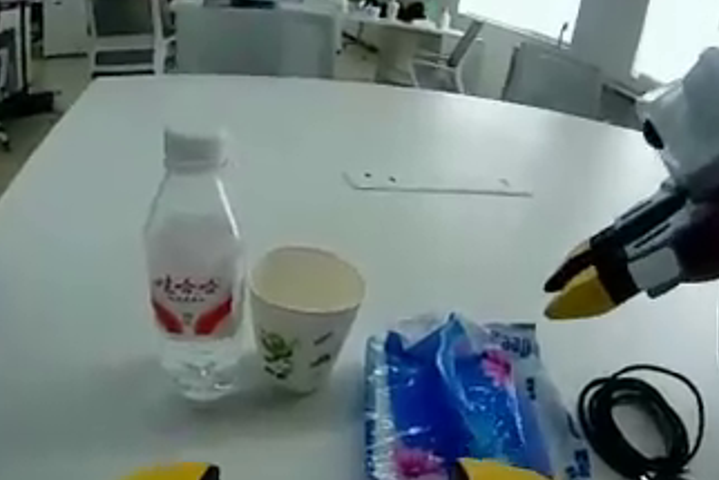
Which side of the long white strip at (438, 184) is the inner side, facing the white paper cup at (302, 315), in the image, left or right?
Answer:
left
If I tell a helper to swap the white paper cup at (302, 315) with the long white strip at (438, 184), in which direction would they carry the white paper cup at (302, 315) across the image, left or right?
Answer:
right
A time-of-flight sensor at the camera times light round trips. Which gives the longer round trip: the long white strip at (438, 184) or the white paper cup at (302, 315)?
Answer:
the long white strip
